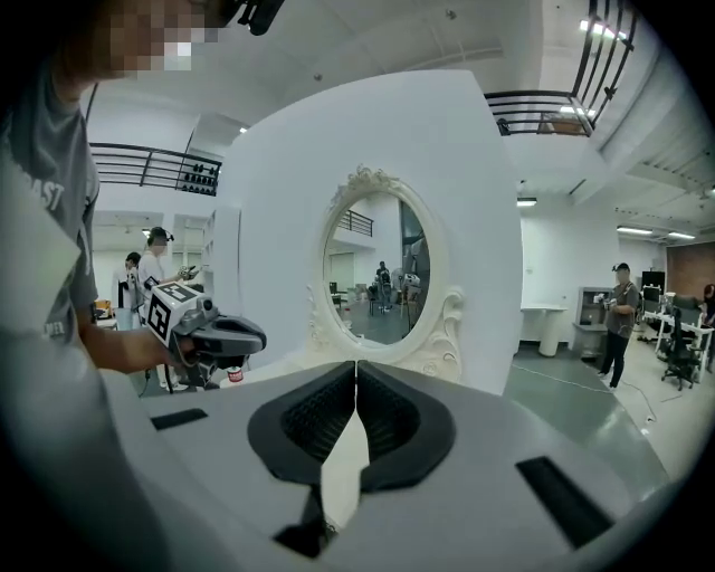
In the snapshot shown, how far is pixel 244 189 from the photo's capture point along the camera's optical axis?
1.455 m

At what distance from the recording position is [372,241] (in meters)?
0.590

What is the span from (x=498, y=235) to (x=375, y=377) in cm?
48.2

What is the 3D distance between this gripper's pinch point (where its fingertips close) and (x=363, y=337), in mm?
551

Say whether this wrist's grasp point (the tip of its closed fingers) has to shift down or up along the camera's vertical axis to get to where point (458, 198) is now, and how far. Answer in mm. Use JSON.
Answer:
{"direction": "up", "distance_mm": 288}

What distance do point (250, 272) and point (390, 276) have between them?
1.226 m

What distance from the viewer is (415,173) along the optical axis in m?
0.458

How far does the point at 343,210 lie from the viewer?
2.071 ft

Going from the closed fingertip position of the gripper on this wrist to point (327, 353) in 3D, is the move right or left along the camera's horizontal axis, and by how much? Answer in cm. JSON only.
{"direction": "left", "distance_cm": 12.6}

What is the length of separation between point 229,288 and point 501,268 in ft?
6.310

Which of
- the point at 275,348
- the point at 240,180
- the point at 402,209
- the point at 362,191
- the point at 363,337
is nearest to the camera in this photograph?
the point at 402,209

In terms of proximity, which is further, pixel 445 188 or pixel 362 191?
pixel 362 191

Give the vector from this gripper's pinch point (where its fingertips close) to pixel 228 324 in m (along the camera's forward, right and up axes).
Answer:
(0.125, -0.204, -0.015)

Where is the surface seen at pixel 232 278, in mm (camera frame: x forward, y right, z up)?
(1429, -1220, 40)

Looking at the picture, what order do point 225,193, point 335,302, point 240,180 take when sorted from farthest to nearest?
1. point 225,193
2. point 240,180
3. point 335,302

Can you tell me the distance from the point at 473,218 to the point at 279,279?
3.166 ft

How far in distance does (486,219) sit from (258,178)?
1.656m

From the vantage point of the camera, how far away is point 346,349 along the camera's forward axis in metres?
0.634

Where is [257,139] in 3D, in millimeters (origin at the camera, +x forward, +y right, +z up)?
(1378, -1124, 1606)

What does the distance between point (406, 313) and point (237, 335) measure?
0.460 metres

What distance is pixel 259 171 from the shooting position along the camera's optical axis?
121.2cm

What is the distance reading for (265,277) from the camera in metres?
1.083

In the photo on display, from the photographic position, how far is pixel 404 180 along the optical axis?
0.479 m

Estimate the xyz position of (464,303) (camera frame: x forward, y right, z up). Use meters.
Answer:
(0.412, 0.286, -0.055)

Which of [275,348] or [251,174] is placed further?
[251,174]

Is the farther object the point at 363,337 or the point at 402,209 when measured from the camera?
the point at 363,337

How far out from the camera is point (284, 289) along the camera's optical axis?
91.9 centimetres
